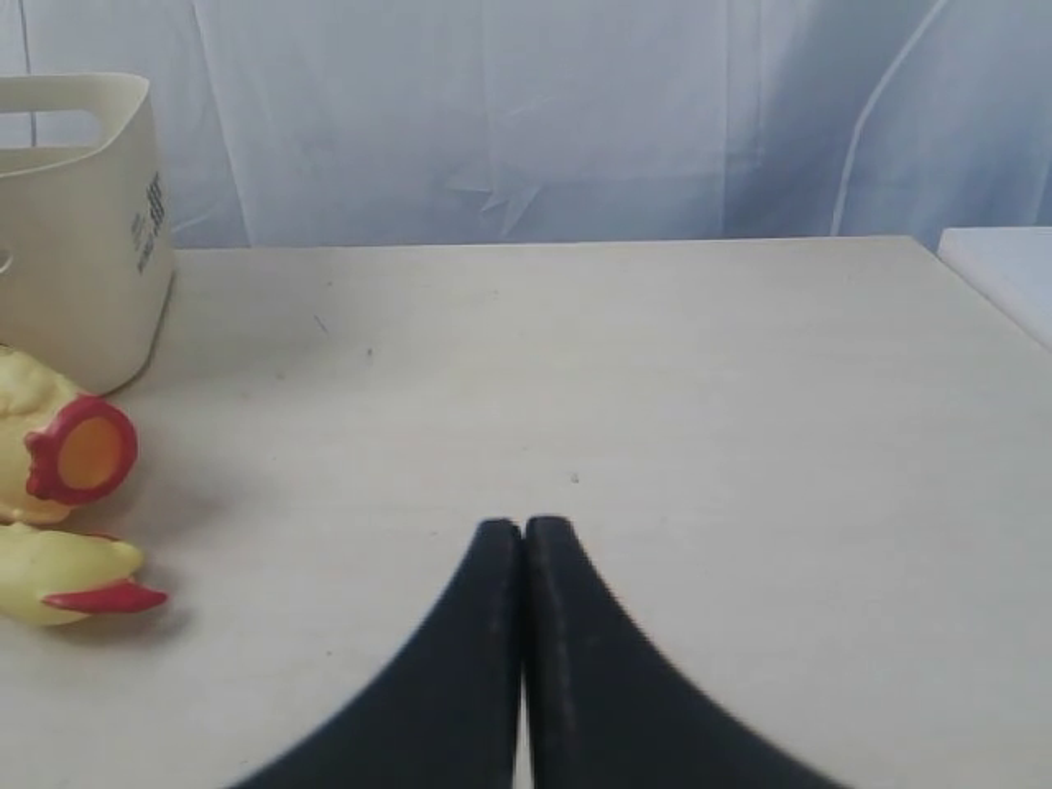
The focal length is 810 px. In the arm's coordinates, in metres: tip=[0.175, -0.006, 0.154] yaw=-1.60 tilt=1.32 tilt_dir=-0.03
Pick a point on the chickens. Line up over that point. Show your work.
Chickens: at (58, 576)
Where the gripper would land: below the picture
Offset right in the picture ≈ -0.183 m
Offset up in the picture ≈ 0.141 m
Picture right, in the arm's axes = (cos(yaw), sin(yaw)) = (cos(-1.60), sin(-1.60)) = (-0.029, -1.000)
Picture up, in the arm's axes = (-sin(yaw), cos(yaw)) = (1.000, -0.029)
Move = offset right × picture right + offset up × picture up = -0.183 × (-0.029, -1.000) + 0.141 × (1.000, -0.029) = (0.146, 0.179) m
Goal = tip + move = (0.175, -0.006) + (0.146, 0.179) = (0.321, 0.173) m
Distance to move = √(0.146² + 0.179²) = 0.231 m
Already lined up (within 0.02 m)? 0.231 ≥ 0.02, so no
